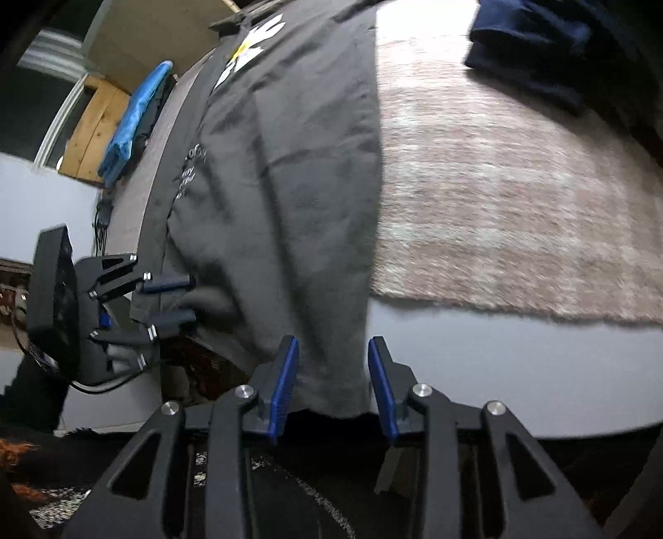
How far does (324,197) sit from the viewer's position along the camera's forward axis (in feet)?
0.531

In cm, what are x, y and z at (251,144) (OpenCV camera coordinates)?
(-7.5, -12.0, 20.7)

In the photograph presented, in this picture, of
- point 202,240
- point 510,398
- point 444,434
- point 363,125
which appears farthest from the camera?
point 202,240

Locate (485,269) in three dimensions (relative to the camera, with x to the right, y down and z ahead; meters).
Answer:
(0.079, -0.002, 0.115)

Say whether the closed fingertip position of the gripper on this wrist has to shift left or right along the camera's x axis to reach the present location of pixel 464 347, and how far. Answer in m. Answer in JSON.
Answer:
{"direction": "right", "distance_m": 0.068}

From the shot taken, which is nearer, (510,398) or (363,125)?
(510,398)

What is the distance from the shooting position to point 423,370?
0.411 ft

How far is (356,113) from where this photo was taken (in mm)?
160

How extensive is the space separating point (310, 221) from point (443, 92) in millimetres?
135

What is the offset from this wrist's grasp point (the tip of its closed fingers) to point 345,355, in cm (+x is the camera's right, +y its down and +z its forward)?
(0.7, 1.0, 1.3)

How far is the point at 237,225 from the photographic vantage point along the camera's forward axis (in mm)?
196

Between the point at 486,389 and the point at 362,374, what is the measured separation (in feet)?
0.234

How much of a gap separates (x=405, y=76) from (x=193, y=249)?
0.791ft

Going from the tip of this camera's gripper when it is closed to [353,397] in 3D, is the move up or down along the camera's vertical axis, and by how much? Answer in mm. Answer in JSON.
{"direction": "down", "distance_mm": 36}

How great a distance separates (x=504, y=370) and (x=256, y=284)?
0.550ft

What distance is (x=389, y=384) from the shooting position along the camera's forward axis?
8.3 cm

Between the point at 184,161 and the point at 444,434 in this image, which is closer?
the point at 444,434

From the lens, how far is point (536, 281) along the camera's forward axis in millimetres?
99

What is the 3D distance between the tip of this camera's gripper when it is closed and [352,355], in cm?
1.9

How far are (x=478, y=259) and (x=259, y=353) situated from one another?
155 millimetres

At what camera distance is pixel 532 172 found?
0.337ft

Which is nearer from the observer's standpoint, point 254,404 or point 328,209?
point 254,404

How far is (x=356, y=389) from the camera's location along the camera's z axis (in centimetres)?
13.8

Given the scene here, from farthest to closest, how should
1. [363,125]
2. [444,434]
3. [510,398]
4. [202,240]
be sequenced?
[202,240]
[363,125]
[510,398]
[444,434]

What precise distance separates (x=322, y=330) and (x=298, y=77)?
23.4 centimetres

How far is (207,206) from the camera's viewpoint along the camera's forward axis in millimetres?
227

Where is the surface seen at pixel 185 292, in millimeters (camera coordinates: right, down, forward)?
(-145, 18, 221)
